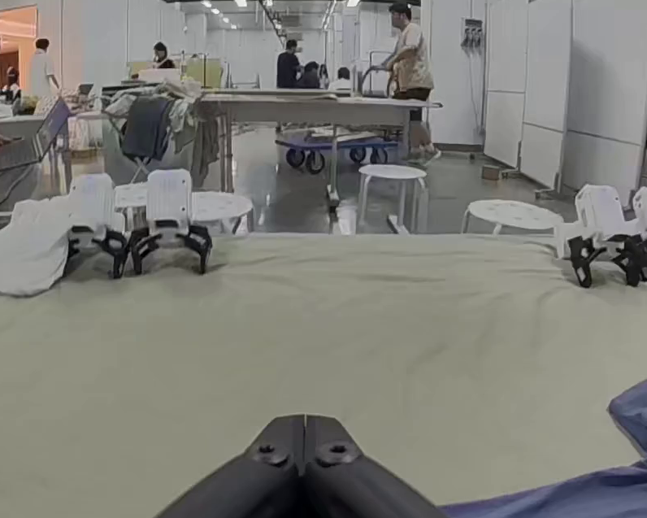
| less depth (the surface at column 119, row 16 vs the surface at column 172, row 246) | the surface at column 172, row 246 |
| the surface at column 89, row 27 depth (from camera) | 5662 millimetres |
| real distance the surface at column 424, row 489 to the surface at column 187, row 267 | 622 millimetres |
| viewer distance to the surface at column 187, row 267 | 853 millimetres |
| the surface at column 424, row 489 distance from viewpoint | 373 millimetres |
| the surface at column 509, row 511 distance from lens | 340 millimetres |
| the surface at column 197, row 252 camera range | 869 millimetres |
